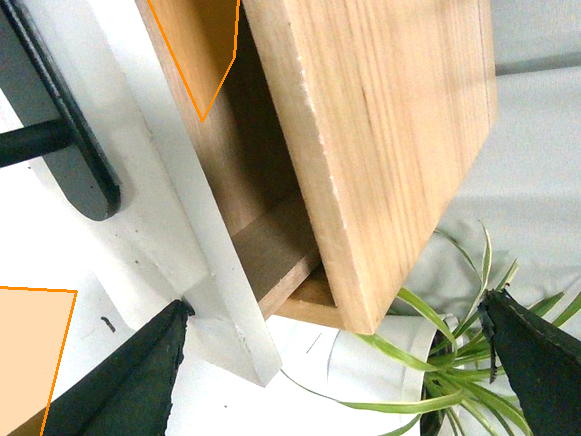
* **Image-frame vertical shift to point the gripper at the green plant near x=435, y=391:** Down.
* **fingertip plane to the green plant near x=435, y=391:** 6.5 inches.
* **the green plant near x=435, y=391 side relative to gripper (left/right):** Right.
